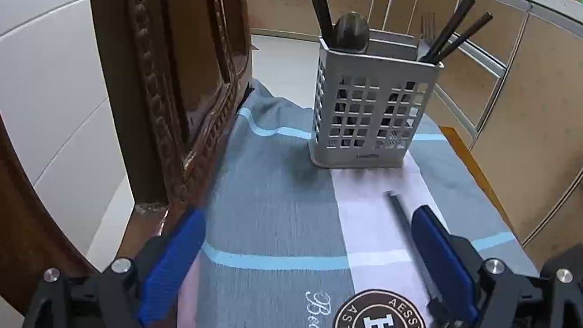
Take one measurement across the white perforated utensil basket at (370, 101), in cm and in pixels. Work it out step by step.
Real span ≈ 18.1 cm
Edges: (368, 167), (383, 32)
Apparent span = √((383 − 368)² + (167 − 32)²) = 136 px
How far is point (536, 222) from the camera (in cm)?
51.4
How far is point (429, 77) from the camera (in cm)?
29.9
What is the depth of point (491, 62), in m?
0.742
